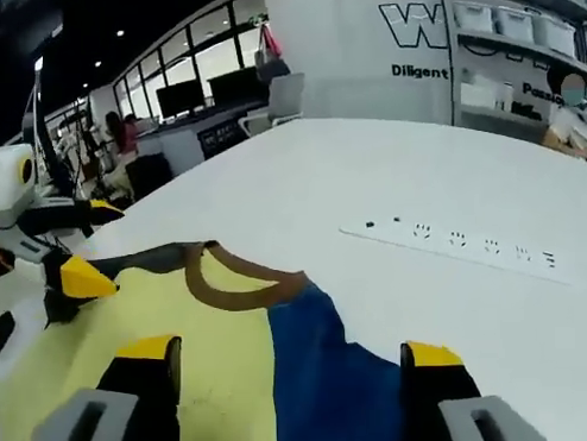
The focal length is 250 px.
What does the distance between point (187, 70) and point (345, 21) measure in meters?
3.026

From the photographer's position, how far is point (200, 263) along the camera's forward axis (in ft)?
0.842

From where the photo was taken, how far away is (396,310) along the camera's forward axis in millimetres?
178

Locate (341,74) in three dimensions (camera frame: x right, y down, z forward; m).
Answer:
(0.461, -1.381, 2.048)

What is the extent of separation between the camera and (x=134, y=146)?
2.346 metres

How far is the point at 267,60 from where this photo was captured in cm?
202.6

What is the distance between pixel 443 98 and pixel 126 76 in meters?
6.196

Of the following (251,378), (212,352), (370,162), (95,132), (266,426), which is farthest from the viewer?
(95,132)

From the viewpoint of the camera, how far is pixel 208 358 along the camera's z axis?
16.2 cm

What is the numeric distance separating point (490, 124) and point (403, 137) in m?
1.696

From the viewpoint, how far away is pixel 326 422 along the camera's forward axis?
11.1 cm

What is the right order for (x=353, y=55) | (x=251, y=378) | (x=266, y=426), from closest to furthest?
1. (x=266, y=426)
2. (x=251, y=378)
3. (x=353, y=55)

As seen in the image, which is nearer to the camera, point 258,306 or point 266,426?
point 266,426

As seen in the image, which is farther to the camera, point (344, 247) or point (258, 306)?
point (344, 247)

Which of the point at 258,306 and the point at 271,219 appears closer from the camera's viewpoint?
the point at 258,306

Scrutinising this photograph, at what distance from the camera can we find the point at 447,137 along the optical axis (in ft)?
1.746

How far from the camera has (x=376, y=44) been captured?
5.926 feet

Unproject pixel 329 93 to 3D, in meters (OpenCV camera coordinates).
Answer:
(0.143, -0.494, 0.877)

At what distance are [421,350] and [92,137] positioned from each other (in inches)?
132.68

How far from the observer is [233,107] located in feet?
6.958

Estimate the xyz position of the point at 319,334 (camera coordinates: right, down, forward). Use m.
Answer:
(0.018, 0.077, 0.157)

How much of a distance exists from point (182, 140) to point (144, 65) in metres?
3.900

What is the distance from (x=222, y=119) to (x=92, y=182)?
3.450 meters
